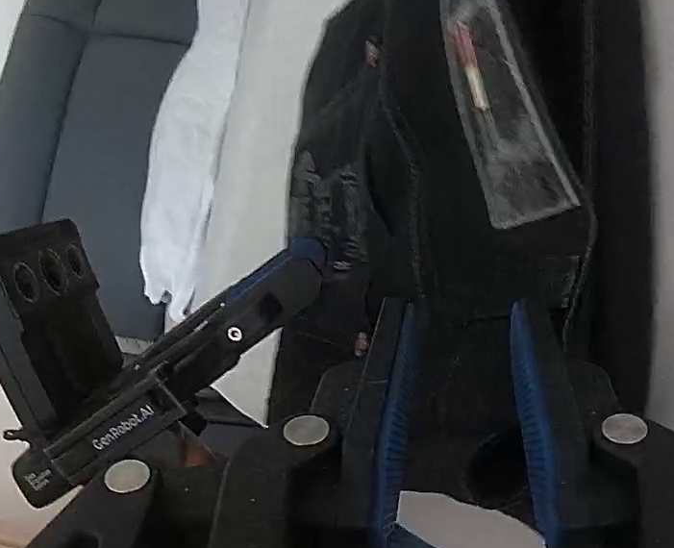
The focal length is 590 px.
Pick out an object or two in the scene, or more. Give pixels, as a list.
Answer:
- dark sofa (91, 7)
- pants (536, 44)

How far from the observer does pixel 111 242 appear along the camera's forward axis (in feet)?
5.10

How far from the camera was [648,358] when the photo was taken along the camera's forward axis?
5.80 inches

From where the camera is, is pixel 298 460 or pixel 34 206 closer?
pixel 298 460

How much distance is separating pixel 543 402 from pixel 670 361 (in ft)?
0.25

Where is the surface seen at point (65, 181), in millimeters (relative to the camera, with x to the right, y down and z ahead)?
(-755, -222, 1520)

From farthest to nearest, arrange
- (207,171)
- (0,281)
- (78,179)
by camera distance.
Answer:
1. (78,179)
2. (207,171)
3. (0,281)

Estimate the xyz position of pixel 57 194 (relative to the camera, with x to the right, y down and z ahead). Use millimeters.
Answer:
(-776, -184, 1511)

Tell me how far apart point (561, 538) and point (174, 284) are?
1.19 meters

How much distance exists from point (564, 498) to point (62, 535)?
0.225 ft

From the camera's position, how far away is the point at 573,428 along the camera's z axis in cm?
8.5

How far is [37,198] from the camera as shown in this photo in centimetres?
150.1

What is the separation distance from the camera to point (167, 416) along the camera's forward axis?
0.20 meters

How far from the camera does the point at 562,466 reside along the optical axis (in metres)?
0.08

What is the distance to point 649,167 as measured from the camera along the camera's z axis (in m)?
0.15

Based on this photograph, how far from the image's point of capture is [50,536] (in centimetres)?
7.1

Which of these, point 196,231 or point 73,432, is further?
point 196,231

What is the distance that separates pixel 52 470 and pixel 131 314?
4.708 feet
